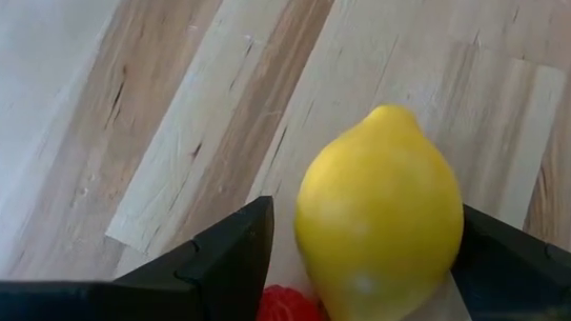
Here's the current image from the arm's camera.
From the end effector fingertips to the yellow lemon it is 0.034 m.
